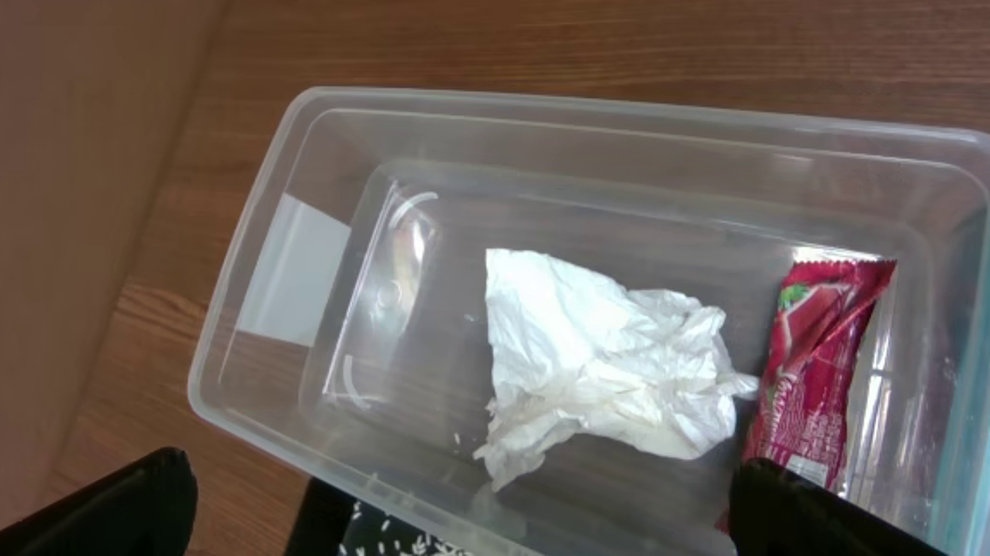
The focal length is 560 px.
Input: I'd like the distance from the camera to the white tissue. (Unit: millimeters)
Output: 271
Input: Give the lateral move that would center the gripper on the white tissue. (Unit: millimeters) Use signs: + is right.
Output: 71
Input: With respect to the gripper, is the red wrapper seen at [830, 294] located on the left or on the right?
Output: right
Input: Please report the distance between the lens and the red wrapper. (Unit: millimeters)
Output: 253
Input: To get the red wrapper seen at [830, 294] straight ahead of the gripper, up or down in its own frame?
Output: down
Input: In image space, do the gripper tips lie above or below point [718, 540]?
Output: above
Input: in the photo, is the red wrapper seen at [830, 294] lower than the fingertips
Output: no
